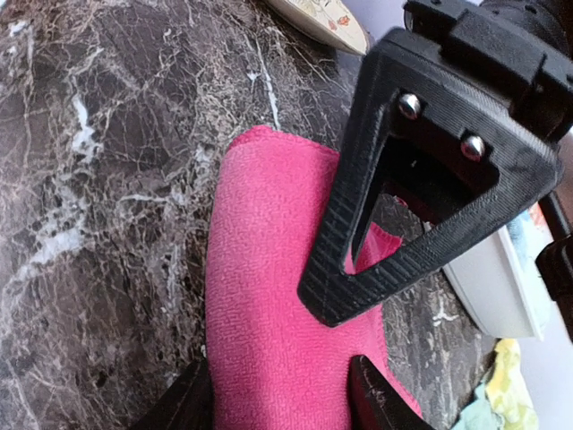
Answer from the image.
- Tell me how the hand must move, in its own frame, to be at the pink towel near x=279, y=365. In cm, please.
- Right 0.0 centimeters, then up 1.9 centimeters, then back 1.1 centimeters.
